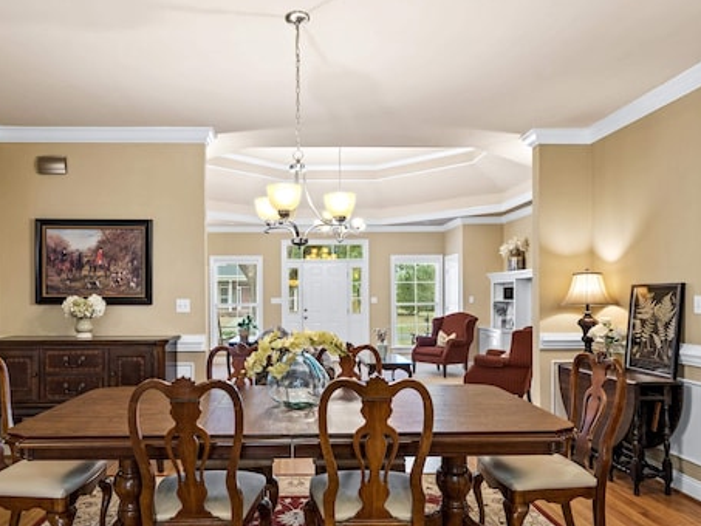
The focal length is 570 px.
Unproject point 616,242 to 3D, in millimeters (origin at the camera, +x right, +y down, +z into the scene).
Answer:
(2037, -154, 4562)

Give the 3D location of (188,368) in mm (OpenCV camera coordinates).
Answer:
(-1335, 871, 4547)

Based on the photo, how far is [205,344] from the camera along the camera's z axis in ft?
15.1

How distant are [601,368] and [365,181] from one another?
6233mm

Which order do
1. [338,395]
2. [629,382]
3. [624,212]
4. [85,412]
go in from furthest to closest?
[624,212] > [629,382] > [338,395] > [85,412]

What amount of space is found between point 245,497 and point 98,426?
2.27 ft

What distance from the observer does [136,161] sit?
457cm

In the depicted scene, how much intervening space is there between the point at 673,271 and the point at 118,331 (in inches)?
161

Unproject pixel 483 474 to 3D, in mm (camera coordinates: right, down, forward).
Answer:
(650, 1041, 2812)

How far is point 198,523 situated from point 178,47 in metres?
2.44

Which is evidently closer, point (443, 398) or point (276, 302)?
point (443, 398)

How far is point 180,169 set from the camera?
4.58 meters

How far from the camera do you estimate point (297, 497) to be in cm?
350

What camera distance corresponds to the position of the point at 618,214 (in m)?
4.53

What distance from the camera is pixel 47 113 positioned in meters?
4.13

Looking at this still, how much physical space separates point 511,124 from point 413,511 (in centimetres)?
334

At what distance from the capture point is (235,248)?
10335 mm

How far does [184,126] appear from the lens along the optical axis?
451cm

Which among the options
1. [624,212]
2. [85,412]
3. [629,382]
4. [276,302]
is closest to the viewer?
[85,412]

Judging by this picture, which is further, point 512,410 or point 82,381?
point 82,381

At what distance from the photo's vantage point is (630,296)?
4.39 metres

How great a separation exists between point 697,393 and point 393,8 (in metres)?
2.96

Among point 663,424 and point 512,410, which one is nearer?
point 512,410
